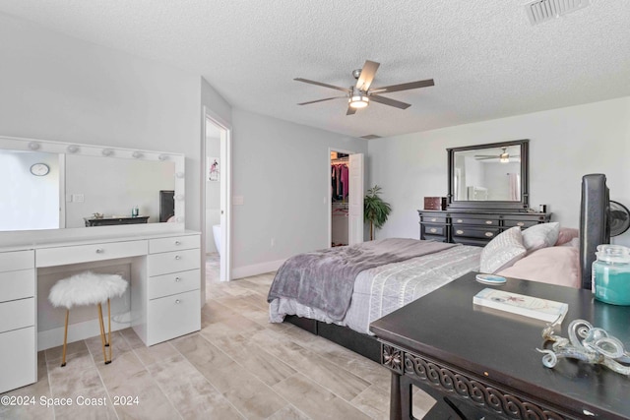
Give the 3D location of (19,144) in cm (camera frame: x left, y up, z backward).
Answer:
(212, 47, -216)

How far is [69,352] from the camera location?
227 cm

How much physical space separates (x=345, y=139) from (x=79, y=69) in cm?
436

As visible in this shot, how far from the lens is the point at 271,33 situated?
7.64 feet

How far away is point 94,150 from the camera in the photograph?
98.3 inches

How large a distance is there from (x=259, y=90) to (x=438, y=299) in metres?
3.25

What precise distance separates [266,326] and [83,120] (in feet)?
7.64

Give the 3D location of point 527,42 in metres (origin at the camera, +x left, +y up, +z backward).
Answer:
(-1.71, 1.35, -2.44)

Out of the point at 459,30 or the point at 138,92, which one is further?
the point at 138,92

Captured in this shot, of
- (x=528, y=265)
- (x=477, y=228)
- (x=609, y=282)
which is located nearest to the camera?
(x=609, y=282)

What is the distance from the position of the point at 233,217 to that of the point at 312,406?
9.81ft

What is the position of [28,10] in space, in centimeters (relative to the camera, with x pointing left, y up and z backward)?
(199, 139, -209)

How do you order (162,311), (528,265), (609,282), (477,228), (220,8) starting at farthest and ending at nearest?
(477,228), (162,311), (220,8), (528,265), (609,282)

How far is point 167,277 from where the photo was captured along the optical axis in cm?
248

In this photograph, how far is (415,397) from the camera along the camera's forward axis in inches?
68.1

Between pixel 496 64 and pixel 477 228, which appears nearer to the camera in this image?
pixel 496 64

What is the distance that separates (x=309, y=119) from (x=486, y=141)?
2885 mm

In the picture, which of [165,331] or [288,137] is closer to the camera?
[165,331]

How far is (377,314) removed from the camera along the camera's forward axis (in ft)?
6.55

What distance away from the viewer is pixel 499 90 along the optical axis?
3.48 meters

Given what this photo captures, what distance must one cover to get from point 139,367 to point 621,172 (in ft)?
18.2

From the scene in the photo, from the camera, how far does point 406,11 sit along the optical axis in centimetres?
204

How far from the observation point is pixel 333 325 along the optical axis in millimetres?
2404
